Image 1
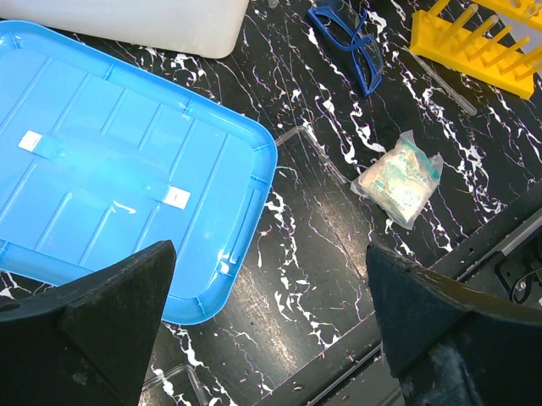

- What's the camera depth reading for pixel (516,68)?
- ~21.5 in
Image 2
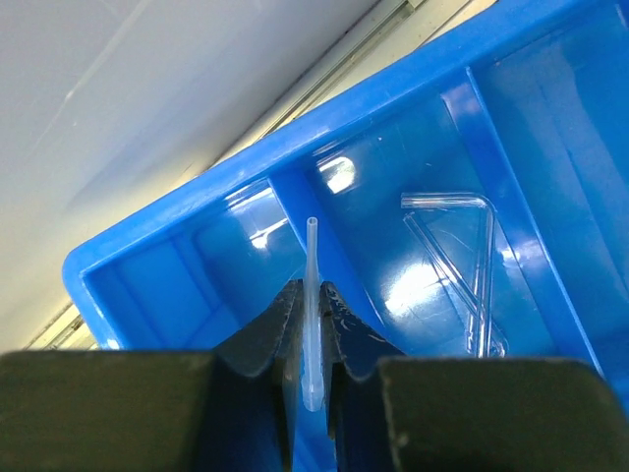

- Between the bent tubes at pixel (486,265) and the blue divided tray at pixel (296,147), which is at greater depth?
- the bent tubes
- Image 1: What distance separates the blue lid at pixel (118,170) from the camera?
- ~13.6 in
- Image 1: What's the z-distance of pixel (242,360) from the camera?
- ~13.5 in
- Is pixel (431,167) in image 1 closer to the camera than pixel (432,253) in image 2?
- nope
